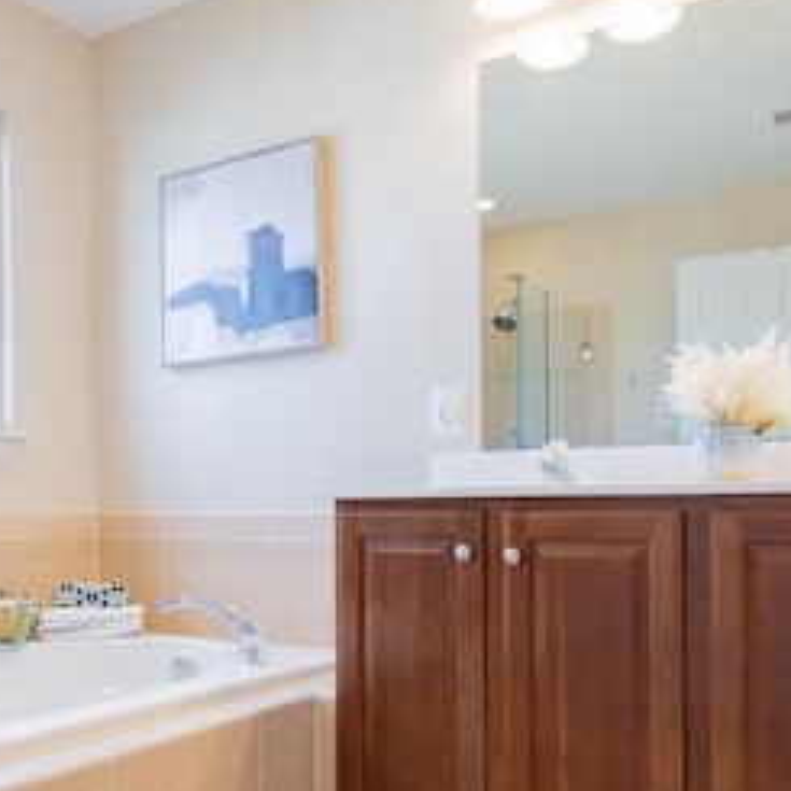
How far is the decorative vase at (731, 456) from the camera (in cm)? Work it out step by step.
Edge pixels: (693, 442), (760, 442)
Real span ≈ 13.2 cm
Apparent span = 760 − 693 = 67 px
Focal length ≈ 900 px
Depth = focal length × real span ÷ apparent span = 900 × 13.2 ÷ 67 = 177.3 cm
